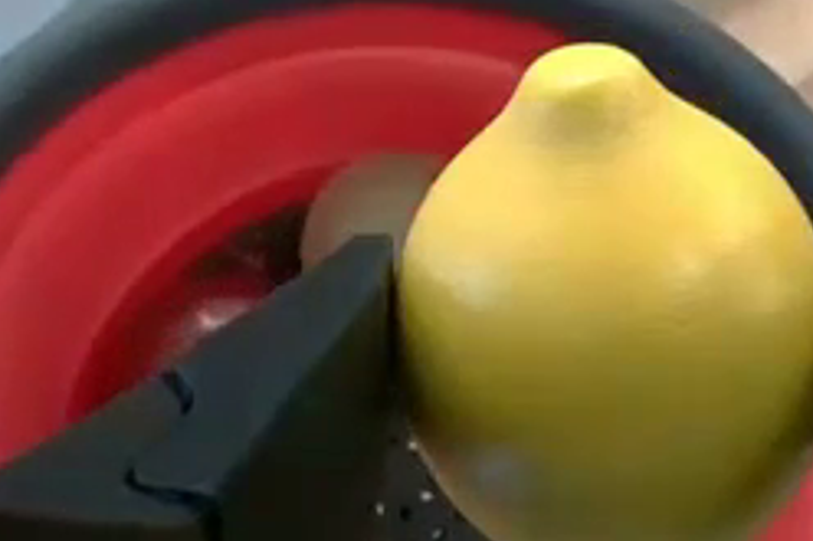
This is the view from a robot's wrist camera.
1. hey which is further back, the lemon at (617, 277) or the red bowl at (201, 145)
The red bowl, it's more distant.
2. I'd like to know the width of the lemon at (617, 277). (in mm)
I'd estimate 41 mm.
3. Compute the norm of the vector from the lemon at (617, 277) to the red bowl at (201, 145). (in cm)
About 16.0 cm apart.
